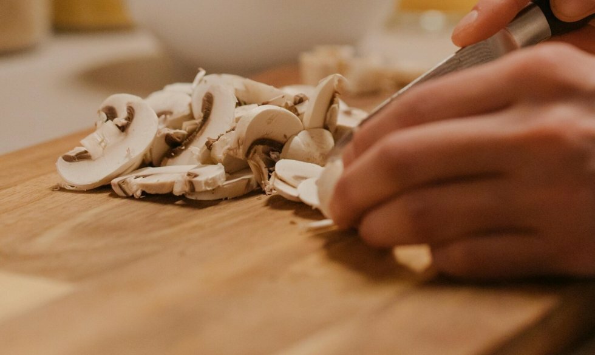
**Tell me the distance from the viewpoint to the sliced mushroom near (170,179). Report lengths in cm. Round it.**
Roughly 39 cm

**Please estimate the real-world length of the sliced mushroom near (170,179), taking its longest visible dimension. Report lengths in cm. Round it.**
Roughly 4 cm

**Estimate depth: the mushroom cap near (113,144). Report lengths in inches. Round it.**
Roughly 16 in

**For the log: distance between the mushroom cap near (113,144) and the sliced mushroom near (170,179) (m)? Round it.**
Roughly 0.04 m

